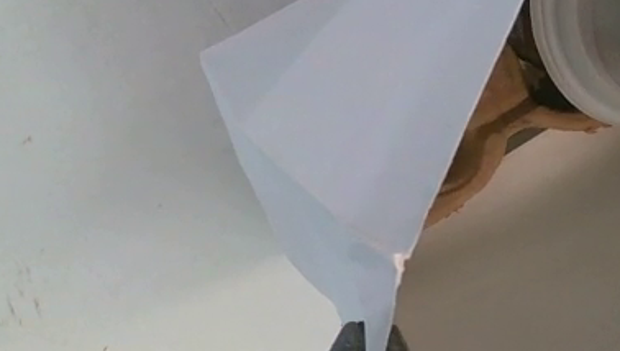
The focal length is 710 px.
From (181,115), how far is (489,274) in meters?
0.183

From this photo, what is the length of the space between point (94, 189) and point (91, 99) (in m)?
0.048

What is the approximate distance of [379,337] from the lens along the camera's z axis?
0.127 m

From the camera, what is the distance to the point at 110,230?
0.380 metres

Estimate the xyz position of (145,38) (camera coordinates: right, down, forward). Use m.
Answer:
(-0.086, -0.071, 0.395)

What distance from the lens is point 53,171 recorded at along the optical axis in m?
0.389

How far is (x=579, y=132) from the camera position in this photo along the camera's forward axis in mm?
304

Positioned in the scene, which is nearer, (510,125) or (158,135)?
(510,125)

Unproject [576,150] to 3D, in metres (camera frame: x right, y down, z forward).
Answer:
(0.121, -0.012, 0.312)

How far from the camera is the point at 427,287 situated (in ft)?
1.002

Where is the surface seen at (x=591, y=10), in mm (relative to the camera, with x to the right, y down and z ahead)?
(90, -52, 223)

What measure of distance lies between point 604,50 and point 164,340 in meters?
0.255

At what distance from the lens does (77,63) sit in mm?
397

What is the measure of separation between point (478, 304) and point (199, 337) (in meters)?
0.150

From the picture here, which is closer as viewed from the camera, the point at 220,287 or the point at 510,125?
the point at 510,125

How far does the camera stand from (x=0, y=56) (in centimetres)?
40.3

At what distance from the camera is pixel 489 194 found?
31.5 centimetres

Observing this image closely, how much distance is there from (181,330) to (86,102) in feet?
0.431

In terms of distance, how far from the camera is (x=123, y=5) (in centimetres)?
39.9

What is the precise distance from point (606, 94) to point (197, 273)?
0.225 meters
